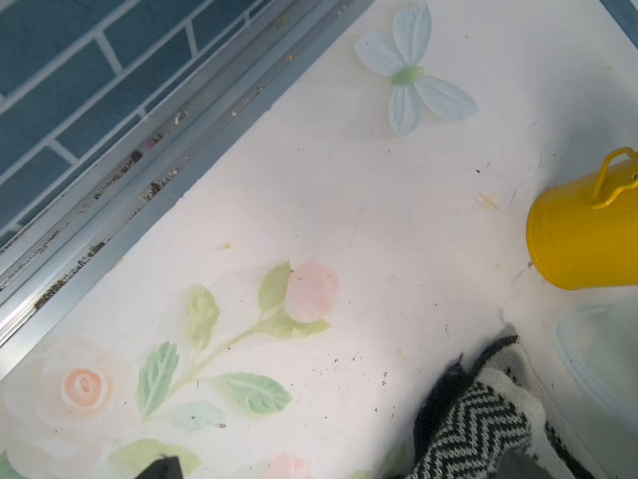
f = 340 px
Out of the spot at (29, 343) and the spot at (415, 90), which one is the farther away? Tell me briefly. I'd go with the spot at (415, 90).
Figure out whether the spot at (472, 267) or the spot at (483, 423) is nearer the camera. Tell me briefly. Looks like the spot at (483, 423).
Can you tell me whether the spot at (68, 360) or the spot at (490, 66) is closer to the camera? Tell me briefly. I'd say the spot at (68, 360).
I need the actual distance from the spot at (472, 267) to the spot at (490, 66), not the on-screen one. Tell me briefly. My estimate is 18.3 centimetres.
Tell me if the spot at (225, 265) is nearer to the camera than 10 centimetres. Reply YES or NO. NO
